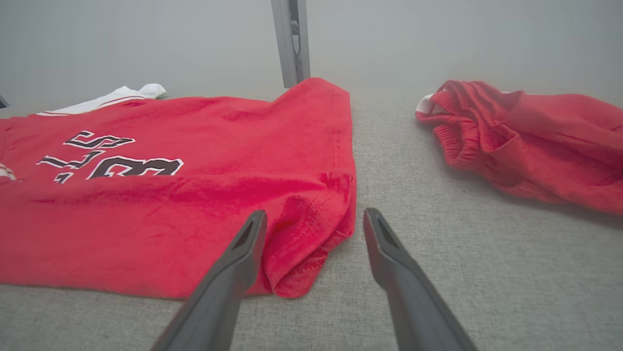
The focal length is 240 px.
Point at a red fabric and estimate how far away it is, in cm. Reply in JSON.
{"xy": [539, 142], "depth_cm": 14.5}
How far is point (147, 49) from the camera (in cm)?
57.9
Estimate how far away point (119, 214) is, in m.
0.160
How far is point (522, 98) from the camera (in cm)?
13.5
